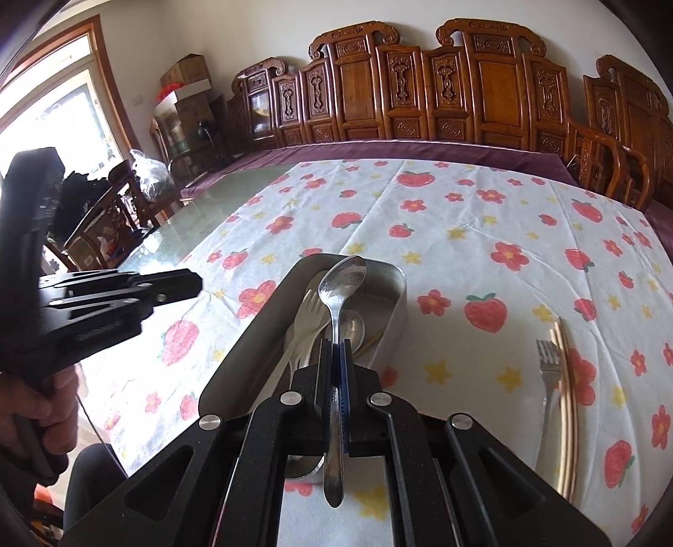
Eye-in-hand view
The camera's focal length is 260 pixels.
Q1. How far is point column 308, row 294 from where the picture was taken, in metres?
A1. 0.291

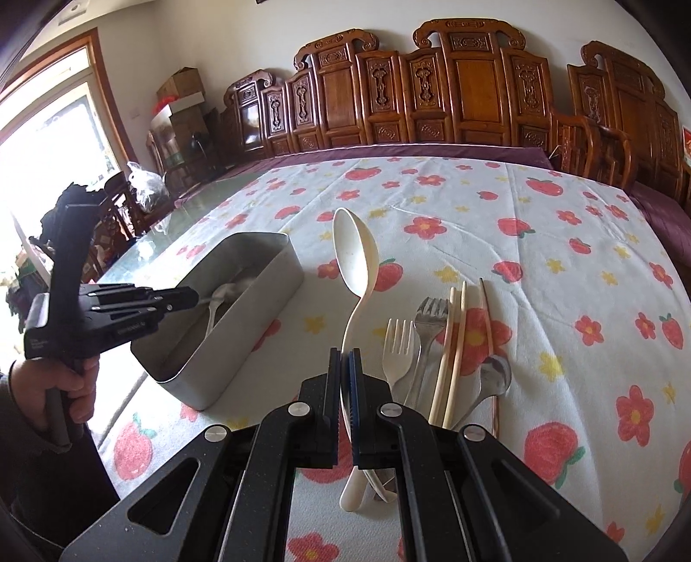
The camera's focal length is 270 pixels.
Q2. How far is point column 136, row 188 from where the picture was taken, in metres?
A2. 1.397

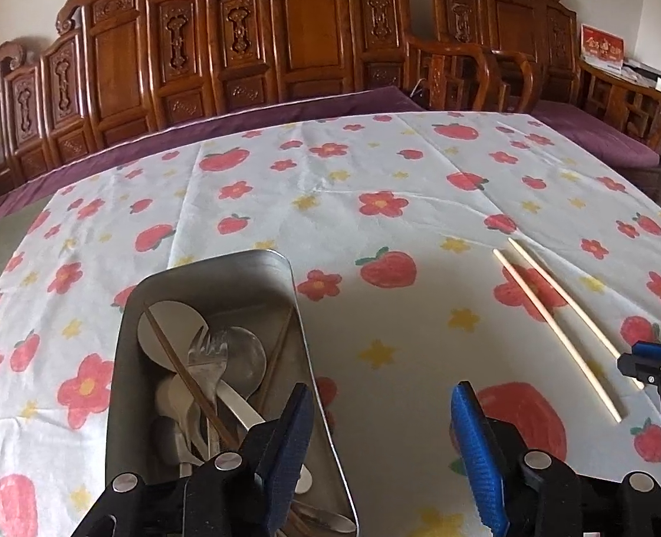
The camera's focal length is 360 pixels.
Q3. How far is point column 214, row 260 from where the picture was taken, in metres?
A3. 0.253

